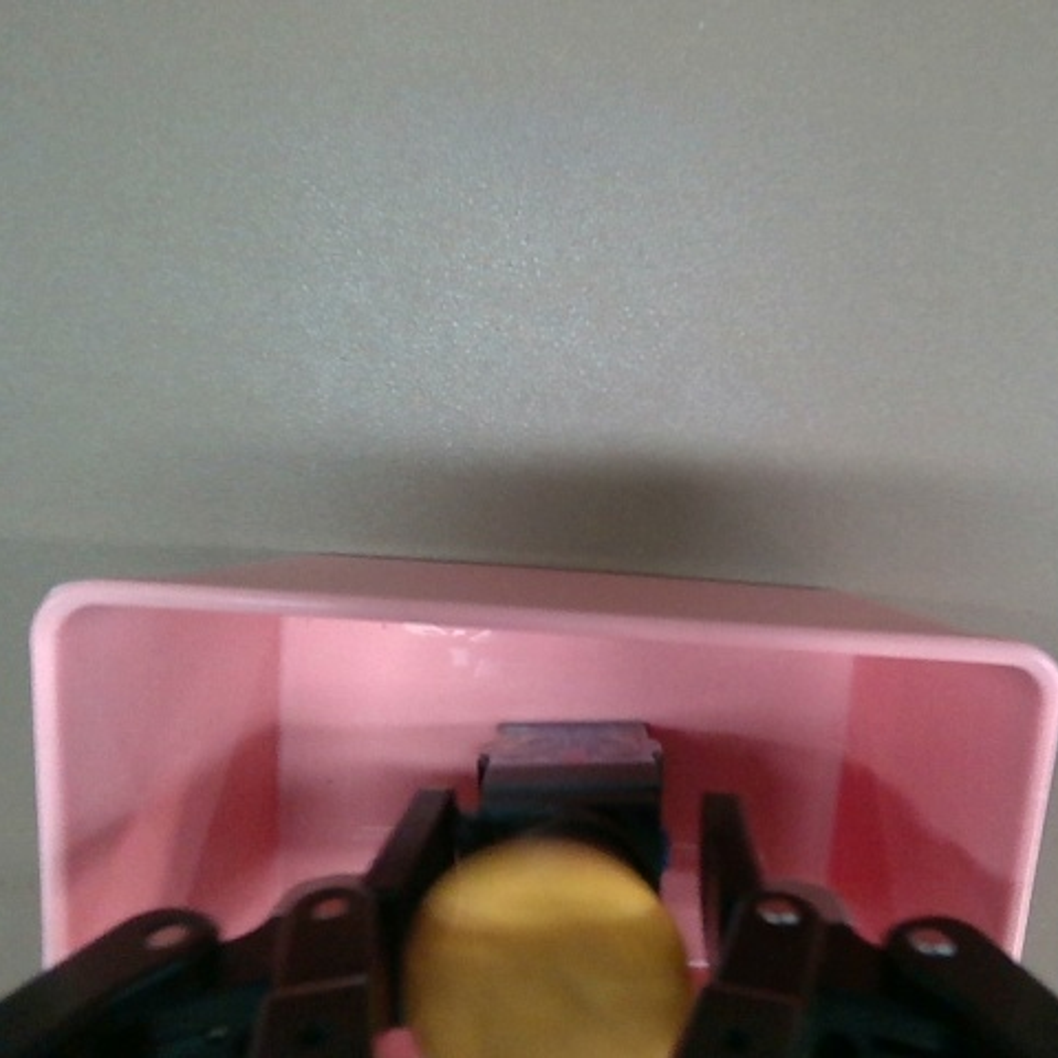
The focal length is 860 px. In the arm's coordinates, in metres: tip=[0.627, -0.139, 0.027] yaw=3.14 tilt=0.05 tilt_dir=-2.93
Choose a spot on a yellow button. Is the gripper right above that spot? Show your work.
Yellow button: pixel (549, 937)
Where the gripper would land: (581, 842)
Offset right in the image ≈ -0.004 m
Offset up in the image ≈ 0.009 m, ignoring height (the point only appears below the landing spot because of the viewpoint)
Image right, in the arm's axes = (cos(yaw), sin(yaw)) = (cos(3.14), sin(3.14)) = (-1.000, 0.002)
Image up, in the arm's axes = (-sin(yaw), cos(yaw)) = (-0.002, -1.000)
Move = offset right × image right + offset up × image up = -0.004 × (-1.000, 0.002) + 0.009 × (-0.002, -1.000) = (0.004, -0.009) m
New position = tip + move = (0.627, -0.139) + (0.004, -0.009) = (0.631, -0.148) m
Length of the move = √(0.004² + (-0.009)²) = 0.010 m
Lined up (within 0.02 m)? 0.010 < 0.02, so yes
